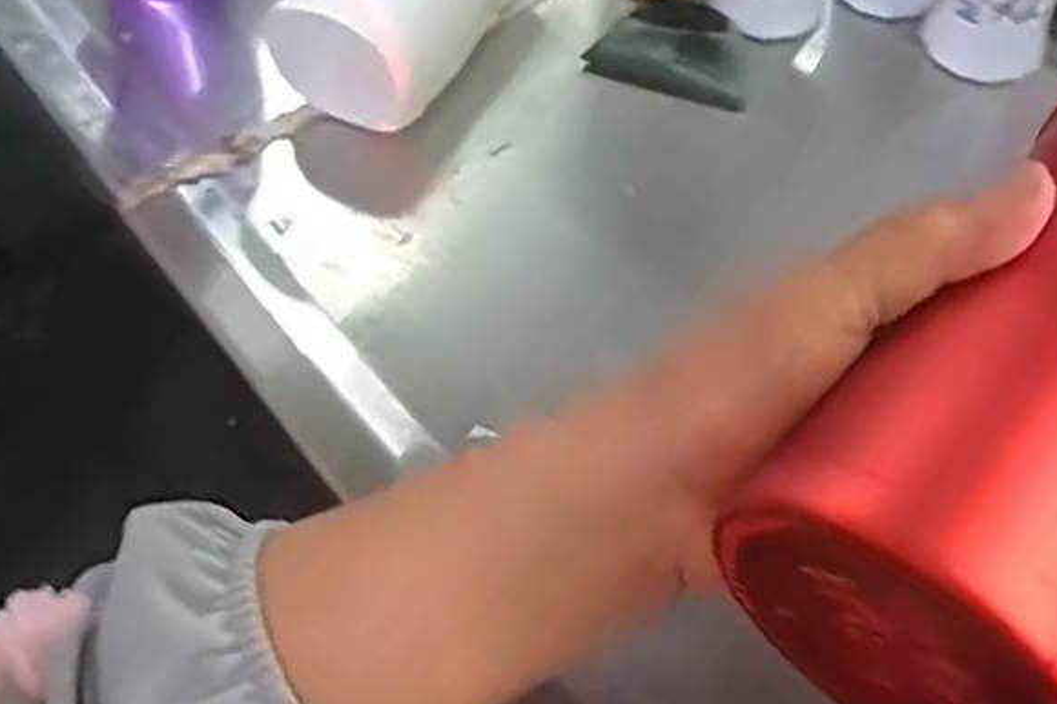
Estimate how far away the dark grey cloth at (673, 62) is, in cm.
55.2
